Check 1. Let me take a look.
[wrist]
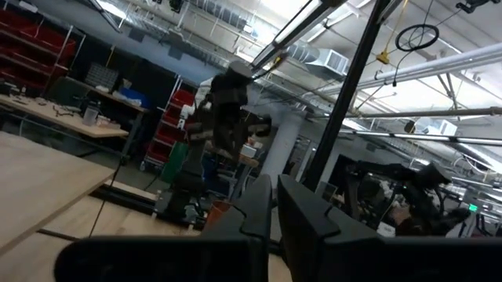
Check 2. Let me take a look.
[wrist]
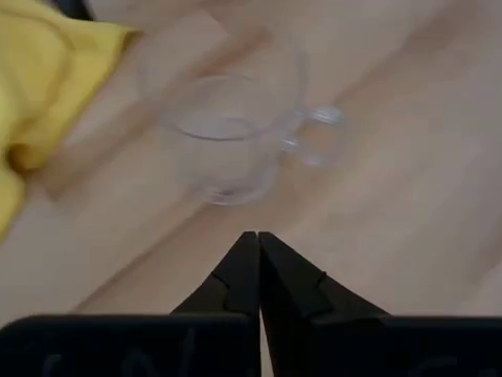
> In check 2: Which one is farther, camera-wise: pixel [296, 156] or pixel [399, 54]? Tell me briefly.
Pixel [399, 54] is deeper.
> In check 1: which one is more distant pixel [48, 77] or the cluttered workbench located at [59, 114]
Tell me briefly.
Probably pixel [48, 77].
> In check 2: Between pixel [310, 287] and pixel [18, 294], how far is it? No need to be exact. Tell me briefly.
Best guess: 19cm.
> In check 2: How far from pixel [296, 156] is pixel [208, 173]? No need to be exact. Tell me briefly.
approx 6cm
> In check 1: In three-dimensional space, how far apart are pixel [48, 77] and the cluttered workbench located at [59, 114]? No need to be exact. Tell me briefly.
I get 213cm.
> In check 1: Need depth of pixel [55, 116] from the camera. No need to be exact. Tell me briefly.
Close to 186cm.
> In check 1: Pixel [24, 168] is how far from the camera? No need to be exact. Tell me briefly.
About 33cm.
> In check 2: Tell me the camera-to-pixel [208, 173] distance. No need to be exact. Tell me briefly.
22cm, roughly.
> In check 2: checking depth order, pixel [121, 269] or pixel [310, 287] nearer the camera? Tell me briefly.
Closer: pixel [310, 287]
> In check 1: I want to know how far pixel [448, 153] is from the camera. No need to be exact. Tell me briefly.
480cm from the camera.
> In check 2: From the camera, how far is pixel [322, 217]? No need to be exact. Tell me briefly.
It's about 21cm away.
